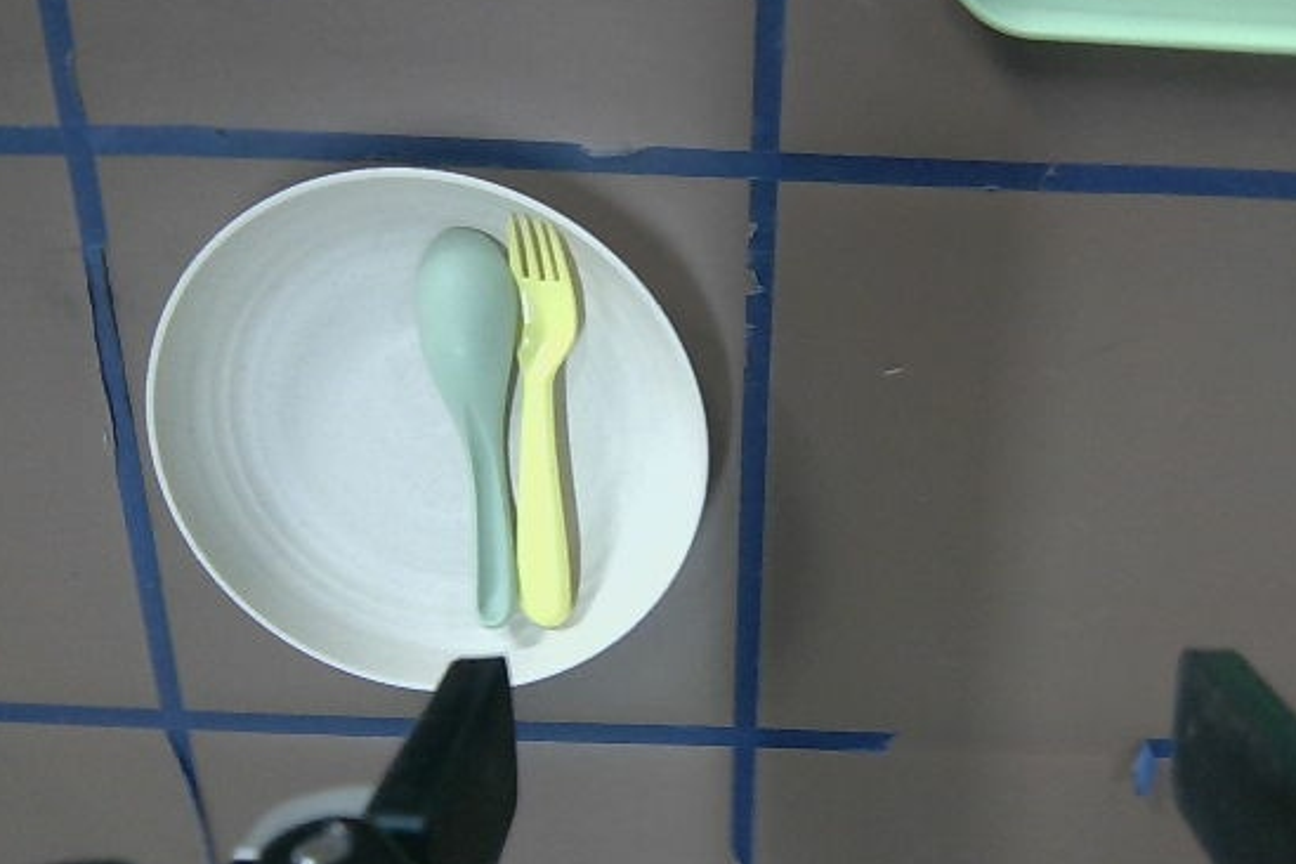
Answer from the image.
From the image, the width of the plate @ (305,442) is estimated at 0.20 m.
